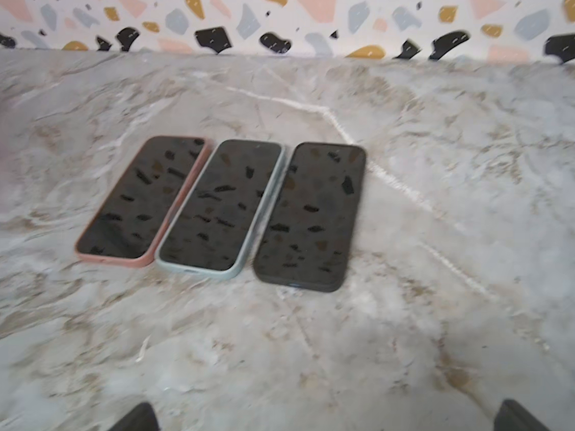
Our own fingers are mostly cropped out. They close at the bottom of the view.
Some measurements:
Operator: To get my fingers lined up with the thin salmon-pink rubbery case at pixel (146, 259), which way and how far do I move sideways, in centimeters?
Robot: About 14.9 centimeters left, I think.
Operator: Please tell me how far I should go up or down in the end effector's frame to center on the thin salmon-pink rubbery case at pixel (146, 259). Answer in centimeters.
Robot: The gripper should go 6.6 centimeters down.
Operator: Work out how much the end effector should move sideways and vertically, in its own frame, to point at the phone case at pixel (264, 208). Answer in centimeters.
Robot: Shift 5.4 centimeters left and 3.9 centimeters down.
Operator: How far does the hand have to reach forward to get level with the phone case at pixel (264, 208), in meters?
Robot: Close to 0.220 meters.
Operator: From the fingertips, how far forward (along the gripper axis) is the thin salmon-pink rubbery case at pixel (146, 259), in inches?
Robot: Around 7.2 inches forward.
